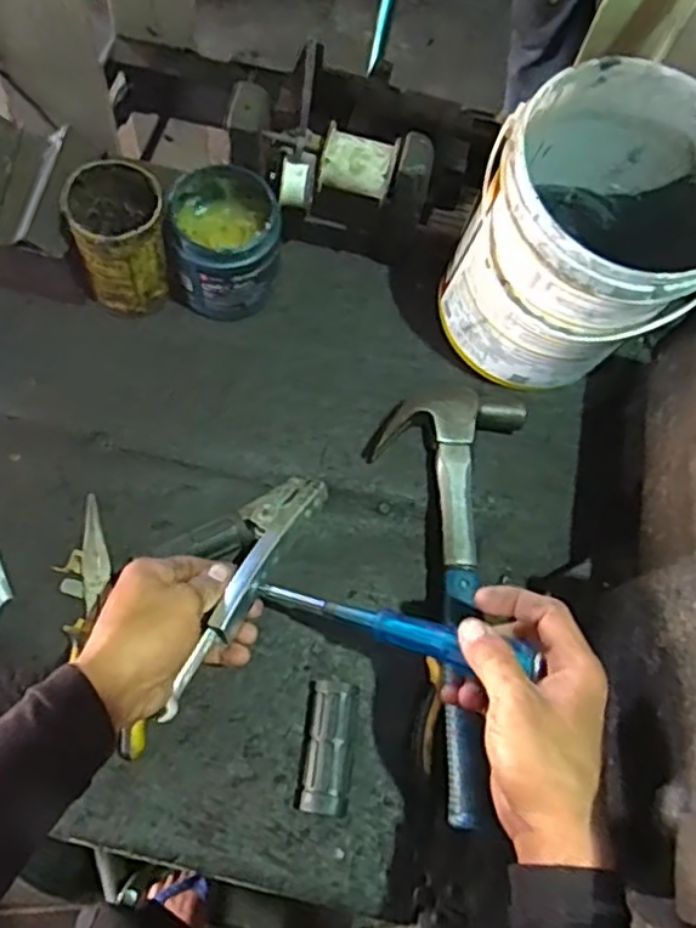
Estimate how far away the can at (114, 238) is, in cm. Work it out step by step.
Endpoints: (109, 158), (119, 314)
Actual size ≈ 13.1 cm
Apparent size = √((119 − 109)² + (314 − 158)²) = 156 px
Focal length ≈ 730 px
Depth = focal length × actual size / apparent size = 730 × 13.1 / 156 = 61.3 cm
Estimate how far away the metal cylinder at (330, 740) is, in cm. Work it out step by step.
Endpoints: (336, 681), (319, 816)
Actual size ≈ 9.7 cm
Apparent size = √((336 − 319)² + (816 − 681)²) = 136 px
Depth = focal length × actual size / apparent size = 730 × 9.7 / 136 = 52.1 cm
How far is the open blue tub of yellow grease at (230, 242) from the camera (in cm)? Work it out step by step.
Endpoints: (225, 164), (225, 321)
Actual size ≈ 13.4 cm
Apparent size = 321 − 164 = 157 px
Depth = focal length × actual size / apparent size = 730 × 13.4 / 157 = 62.3 cm
